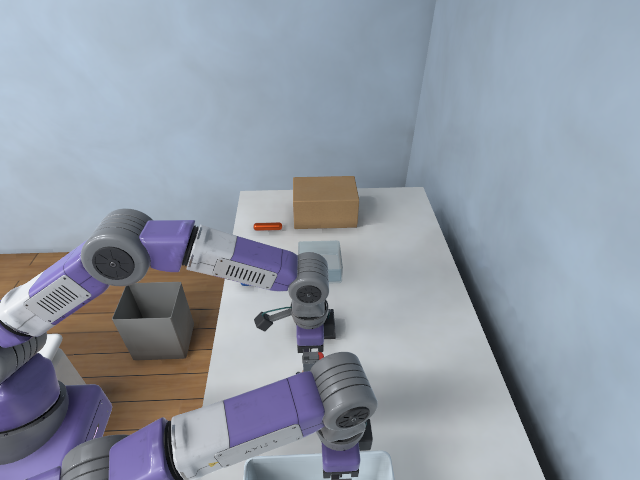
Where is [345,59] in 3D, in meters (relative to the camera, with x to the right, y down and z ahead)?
(0.118, -0.835, 1.906)

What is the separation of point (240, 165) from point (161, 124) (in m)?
0.440

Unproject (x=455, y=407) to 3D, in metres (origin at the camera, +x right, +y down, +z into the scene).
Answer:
(0.312, 0.386, 0.949)

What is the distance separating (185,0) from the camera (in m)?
1.721

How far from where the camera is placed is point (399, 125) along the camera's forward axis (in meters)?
2.135

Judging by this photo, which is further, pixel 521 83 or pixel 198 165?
pixel 198 165

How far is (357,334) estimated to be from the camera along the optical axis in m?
1.100

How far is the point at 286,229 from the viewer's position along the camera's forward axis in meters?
1.430

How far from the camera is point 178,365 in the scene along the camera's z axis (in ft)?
6.547

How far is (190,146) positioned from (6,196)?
1.116m

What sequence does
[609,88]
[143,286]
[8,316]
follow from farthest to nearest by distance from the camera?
[143,286] → [609,88] → [8,316]

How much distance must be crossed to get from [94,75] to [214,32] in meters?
0.606

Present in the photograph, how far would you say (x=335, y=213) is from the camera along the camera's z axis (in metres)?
1.391

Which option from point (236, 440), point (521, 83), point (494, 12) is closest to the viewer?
point (236, 440)

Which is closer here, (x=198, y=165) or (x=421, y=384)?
(x=421, y=384)

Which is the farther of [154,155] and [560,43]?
[154,155]

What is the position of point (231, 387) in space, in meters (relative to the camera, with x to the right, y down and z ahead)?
(-0.211, 0.352, 0.984)

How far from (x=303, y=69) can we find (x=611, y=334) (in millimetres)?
1633

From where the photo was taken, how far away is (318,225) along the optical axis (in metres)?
1.422

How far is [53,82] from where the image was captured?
1914mm

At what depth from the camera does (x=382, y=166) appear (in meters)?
2.293

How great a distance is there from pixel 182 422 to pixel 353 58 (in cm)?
180.7

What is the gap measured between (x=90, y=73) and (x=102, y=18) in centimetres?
26.3
